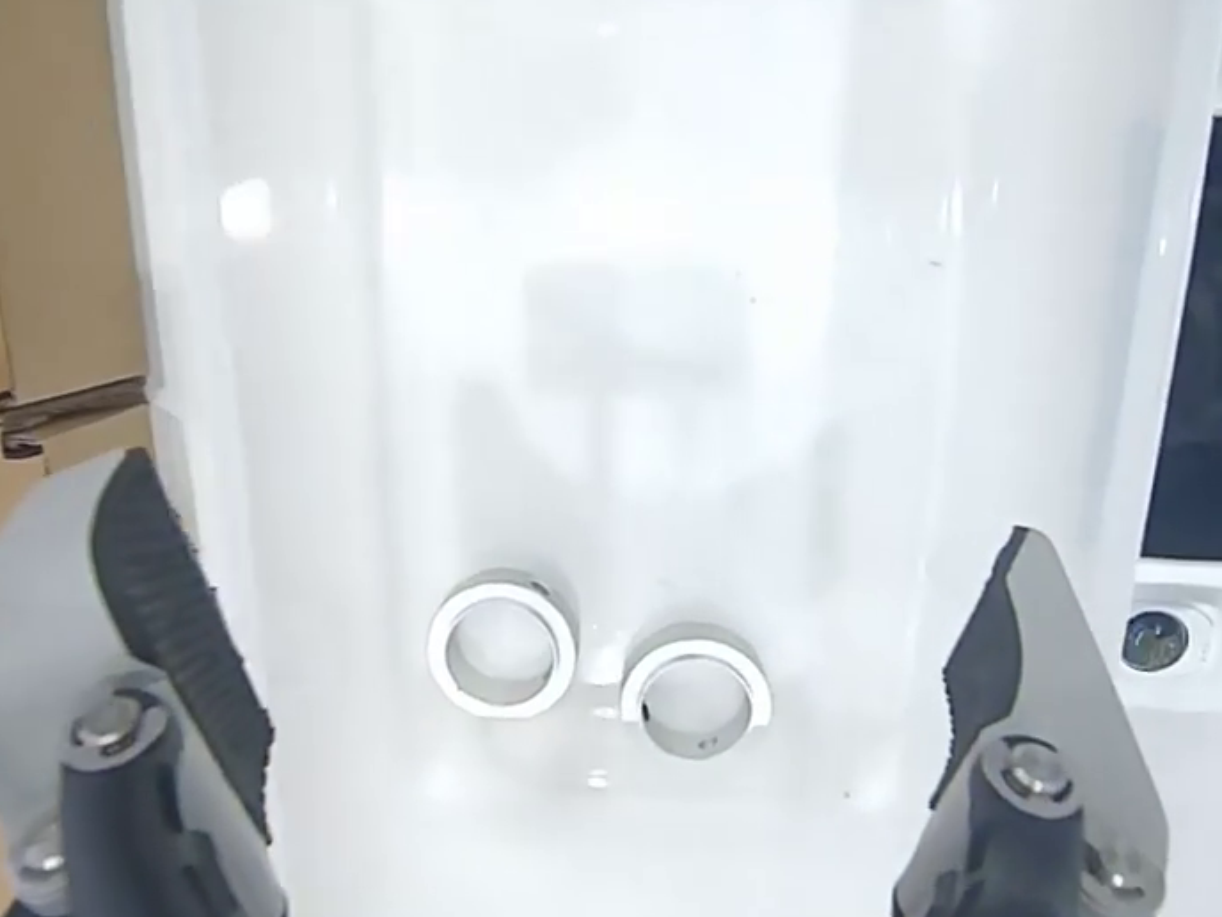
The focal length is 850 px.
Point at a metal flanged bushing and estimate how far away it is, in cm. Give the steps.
Location: (501, 642)
Edge pixels: (427, 645), (576, 645)
Apparent span = 576 − 427 = 149 px
True span ≈ 4.9 cm
Distance = focal length × true span / apparent span = 850 × 4.9 / 149 = 28.0 cm
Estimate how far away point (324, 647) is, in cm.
29.5
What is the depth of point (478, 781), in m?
0.30
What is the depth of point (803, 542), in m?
0.28
